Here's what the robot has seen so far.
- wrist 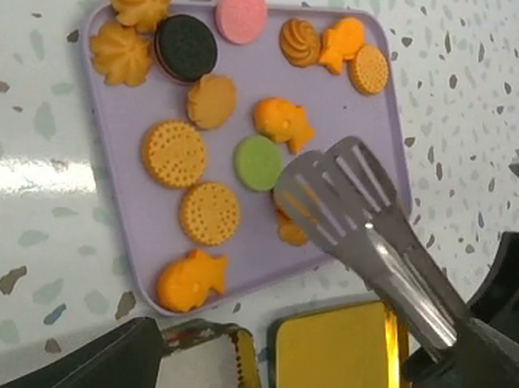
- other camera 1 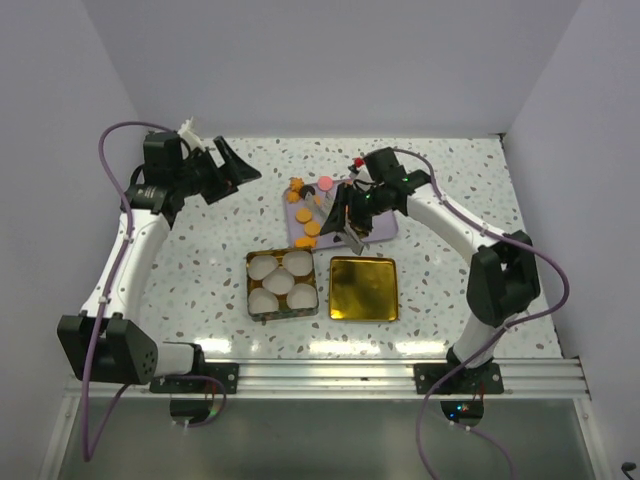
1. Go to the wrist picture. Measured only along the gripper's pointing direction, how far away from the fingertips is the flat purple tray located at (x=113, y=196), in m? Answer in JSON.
{"value_m": 0.190}
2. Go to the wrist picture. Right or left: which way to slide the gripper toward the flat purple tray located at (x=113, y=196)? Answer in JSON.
{"value": "left"}
